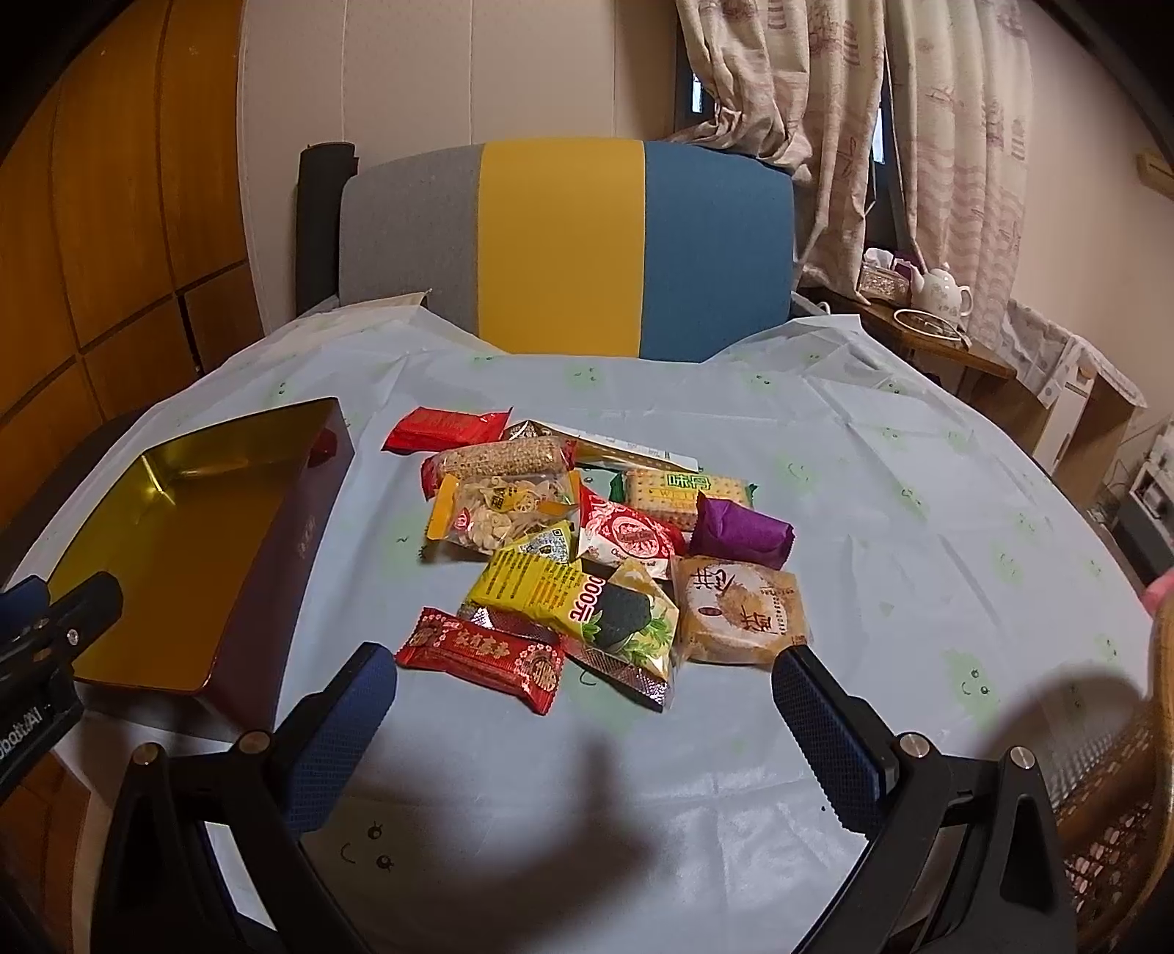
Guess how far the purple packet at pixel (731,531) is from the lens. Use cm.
24.4
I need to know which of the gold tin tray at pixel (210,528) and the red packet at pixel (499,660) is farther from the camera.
gold tin tray
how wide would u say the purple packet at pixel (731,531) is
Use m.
0.030
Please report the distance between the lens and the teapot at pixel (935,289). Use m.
0.793
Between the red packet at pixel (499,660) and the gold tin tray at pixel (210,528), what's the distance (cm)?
29.6
